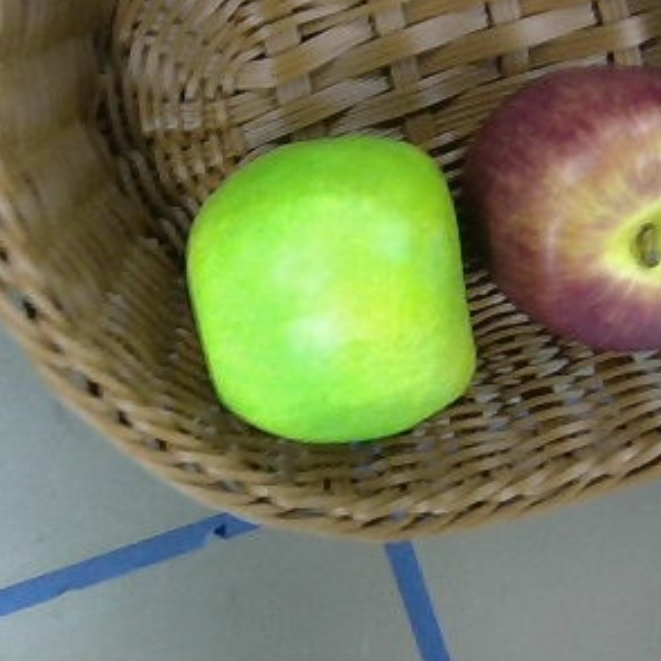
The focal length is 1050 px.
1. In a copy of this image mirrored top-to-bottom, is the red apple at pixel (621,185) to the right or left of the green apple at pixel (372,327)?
right
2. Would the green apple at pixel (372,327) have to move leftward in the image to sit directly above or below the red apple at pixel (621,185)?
no
